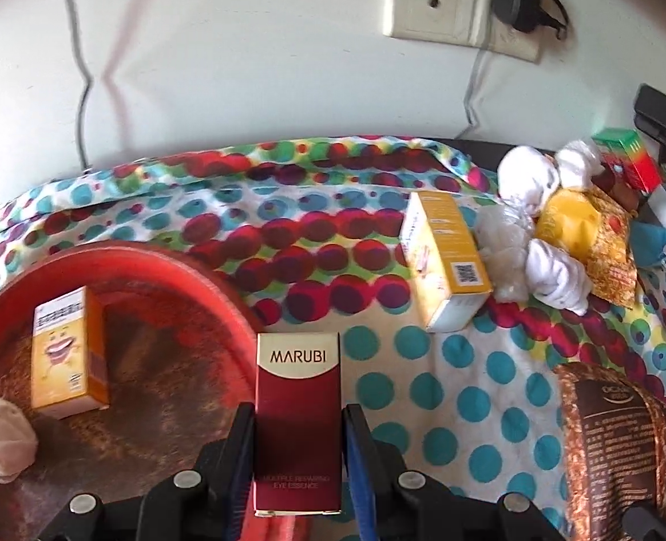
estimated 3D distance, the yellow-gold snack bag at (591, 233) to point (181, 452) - 0.363 meters
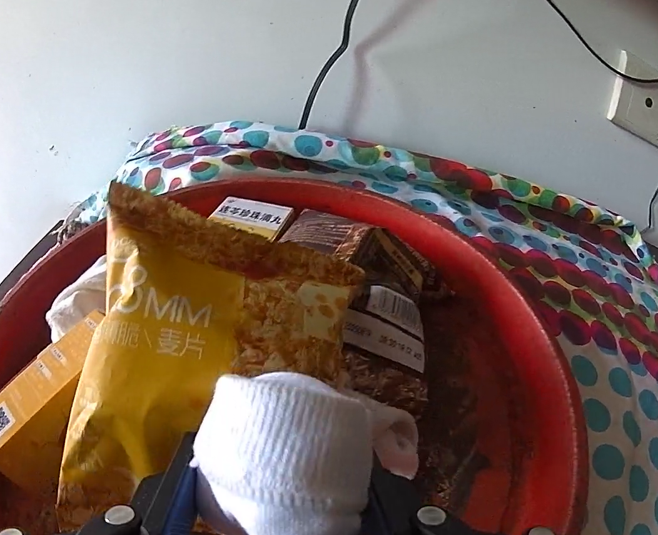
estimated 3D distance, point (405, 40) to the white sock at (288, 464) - 0.384 meters
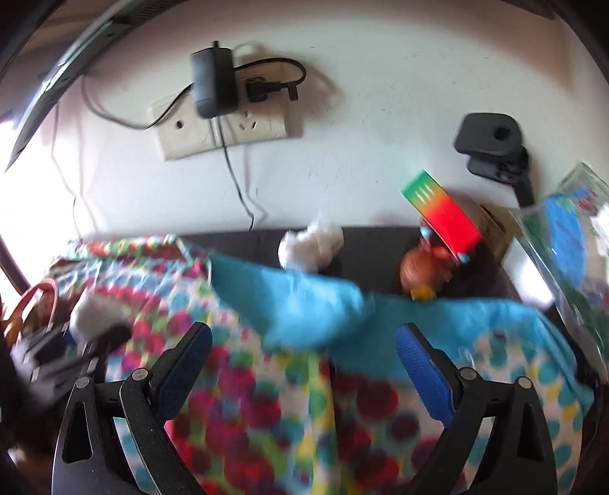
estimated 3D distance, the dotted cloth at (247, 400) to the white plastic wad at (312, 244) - 0.148 meters
